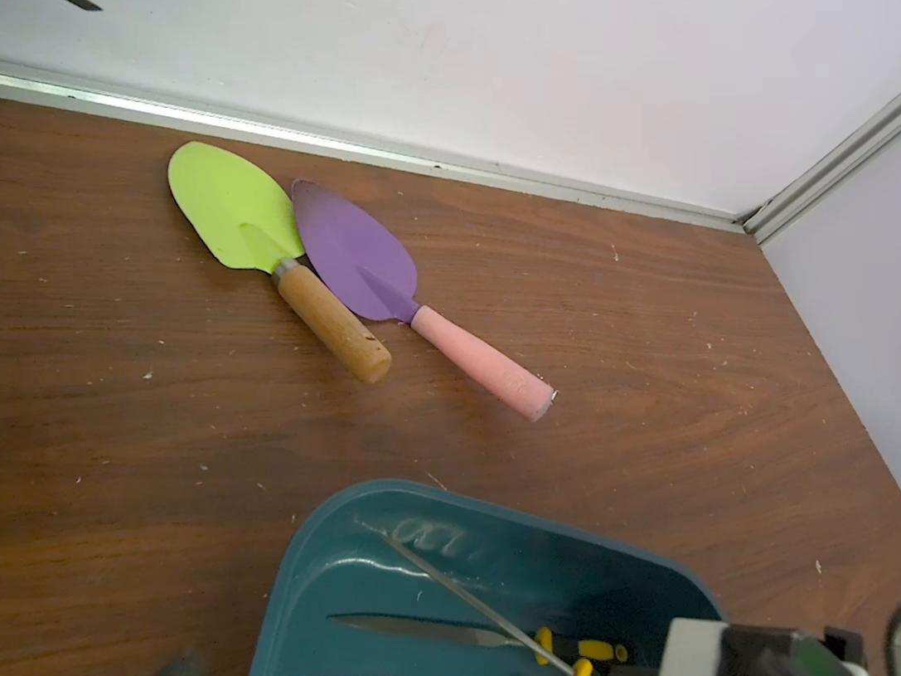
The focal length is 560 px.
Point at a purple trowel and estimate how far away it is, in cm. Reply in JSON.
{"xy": [363, 262], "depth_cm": 37.6}
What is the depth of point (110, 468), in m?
0.256
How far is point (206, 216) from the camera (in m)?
0.335
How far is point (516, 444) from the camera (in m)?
0.375
